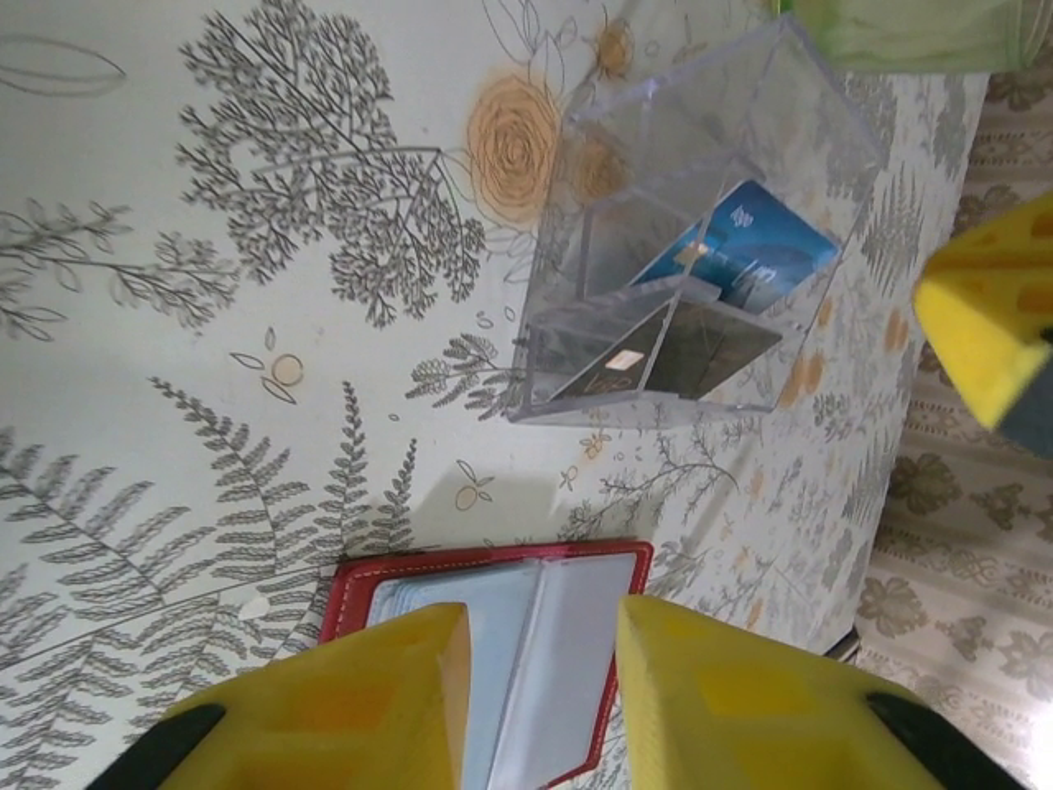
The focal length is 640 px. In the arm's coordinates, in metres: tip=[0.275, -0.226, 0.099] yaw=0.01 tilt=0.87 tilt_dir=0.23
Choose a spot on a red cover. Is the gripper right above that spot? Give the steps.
Red cover: at (356, 580)
Where the gripper would land: (264, 481)
Offset right in the picture ≈ 0.018 m
Offset up in the picture ≈ -0.032 m
Picture right, in the arm's axes = (cos(yaw), sin(yaw)) = (cos(0.01), sin(0.01)) = (1.000, 0.010)
Picture up, in the arm's axes = (-sin(yaw), cos(yaw)) = (-0.010, 1.000)
Move = offset right × picture right + offset up × picture up = 0.018 × (1.000, 0.010) + (-0.032) × (-0.010, 1.000) = (0.018, -0.032) m
Target = tip + move = (0.275, -0.226) + (0.018, -0.032) = (0.293, -0.258) m
Length of the move = √(0.018² + (-0.032)²) = 0.037 m
Lined up (within 0.02 m)? 0.037 ≥ 0.02, so no
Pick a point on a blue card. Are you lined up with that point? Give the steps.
Blue card: at (759, 250)
Where the gripper would land: (264, 481)
Offset right in the picture ≈ 0.147 m
Offset up in the picture ≈ 0.045 m
Picture right, in the arm's axes = (cos(yaw), sin(yaw)) = (cos(0.01), sin(0.01)) = (1.000, 0.010)
Picture up, in the arm's axes = (-sin(yaw), cos(yaw)) = (-0.010, 1.000)
Move = offset right × picture right + offset up × picture up = 0.147 × (1.000, 0.010) + 0.045 × (-0.010, 1.000) = (0.147, 0.046) m
Target = tip + move = (0.275, -0.226) + (0.147, 0.046) = (0.422, -0.180) m
Length of the move = √(0.147² + 0.046²) = 0.154 m
Lined up (within 0.02 m)? 0.154 ≥ 0.02, so no
